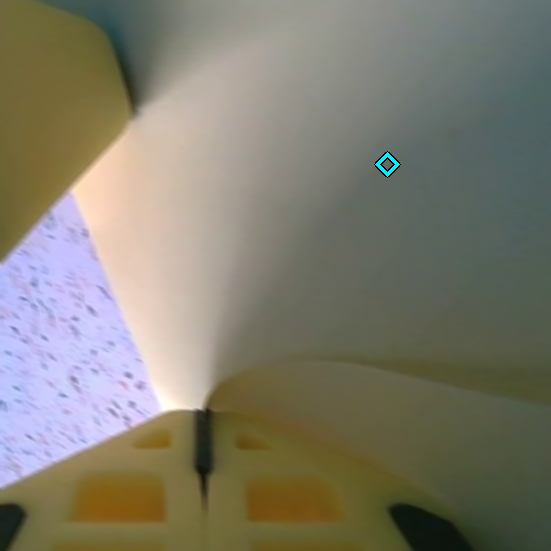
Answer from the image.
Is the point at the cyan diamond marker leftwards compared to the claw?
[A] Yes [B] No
B
